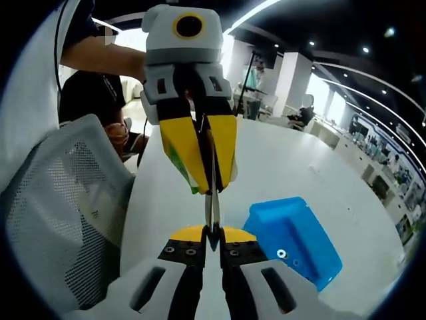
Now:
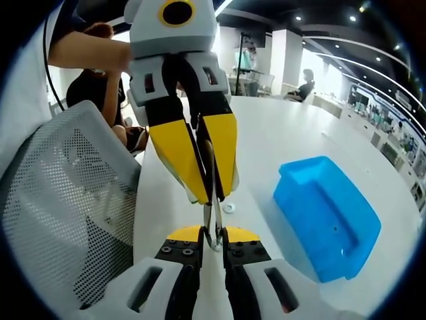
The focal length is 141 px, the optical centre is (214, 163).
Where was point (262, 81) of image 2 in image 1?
[265, 101]
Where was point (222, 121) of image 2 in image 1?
moved
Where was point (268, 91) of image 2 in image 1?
[270, 110]
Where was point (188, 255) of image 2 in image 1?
on the gripper
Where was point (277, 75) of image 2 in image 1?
[281, 96]
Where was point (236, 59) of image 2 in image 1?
[243, 75]
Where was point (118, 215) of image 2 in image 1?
[109, 219]
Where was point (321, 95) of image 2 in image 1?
[321, 121]
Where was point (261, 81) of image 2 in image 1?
[265, 101]
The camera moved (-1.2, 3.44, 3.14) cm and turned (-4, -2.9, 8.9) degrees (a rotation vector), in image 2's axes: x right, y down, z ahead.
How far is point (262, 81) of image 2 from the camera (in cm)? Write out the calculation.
Same point in image 1: (265, 101)
Lens distortion: too large to triangulate
Depth by eye ≈ 286.3 cm
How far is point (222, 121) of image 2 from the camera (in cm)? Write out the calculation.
Same point in image 1: it moved, so can't triangulate
Depth by eye ≈ 8.0 cm
